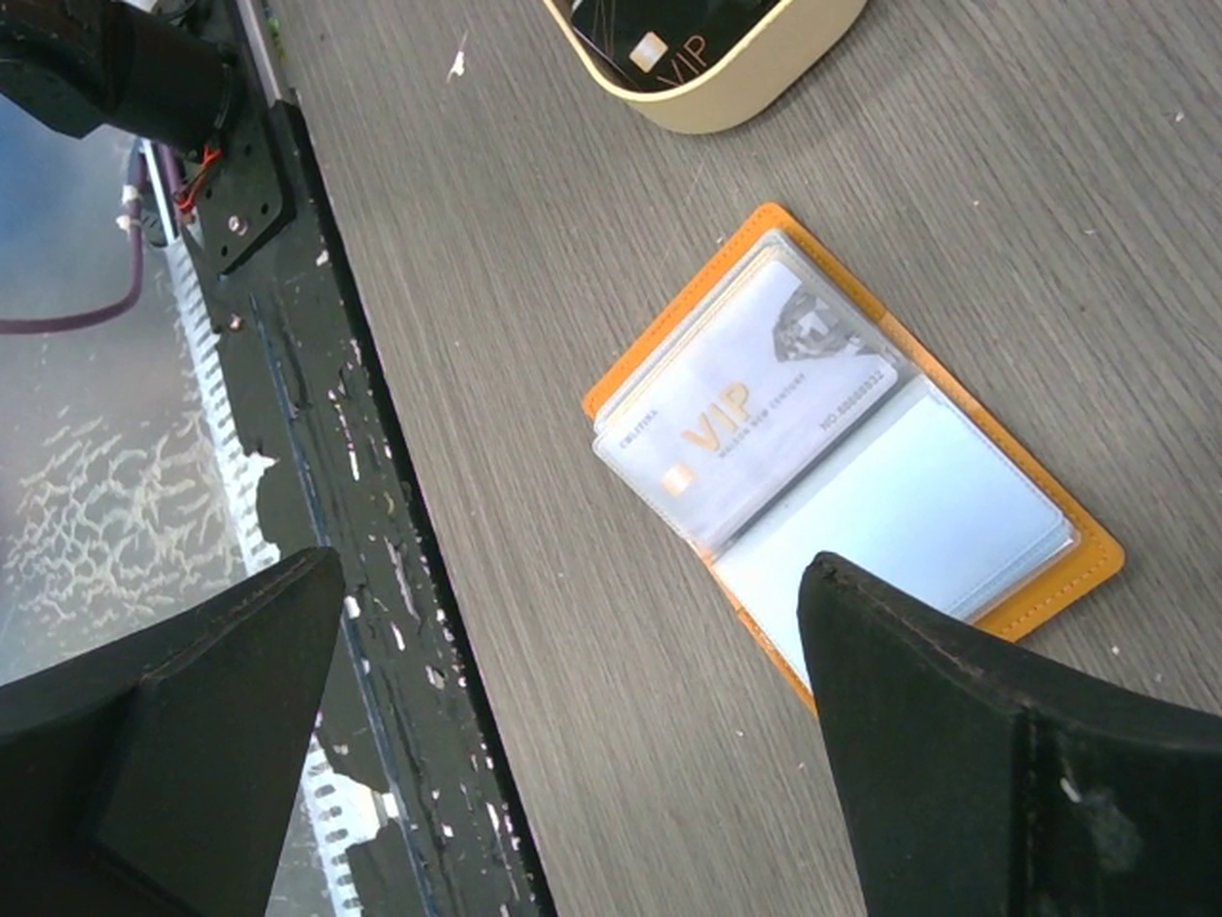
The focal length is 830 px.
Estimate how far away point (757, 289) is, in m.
0.26
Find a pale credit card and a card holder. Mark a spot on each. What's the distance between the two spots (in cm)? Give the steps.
Pale credit card: at (760, 390), depth ≈ 26.6 cm
Card holder: at (925, 495), depth ≈ 24.7 cm
Difference in the image plane ≈ 5.6 cm
Depth difference = 26.6 − 24.7 = 1.9 cm
Distance = √(difference in the image plane² + depth difference²) = √(5.6² + 1.9²) = 5.9 cm
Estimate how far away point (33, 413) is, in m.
0.60
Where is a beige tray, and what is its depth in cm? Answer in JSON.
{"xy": [766, 65], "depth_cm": 26.3}
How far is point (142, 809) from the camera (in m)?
0.08
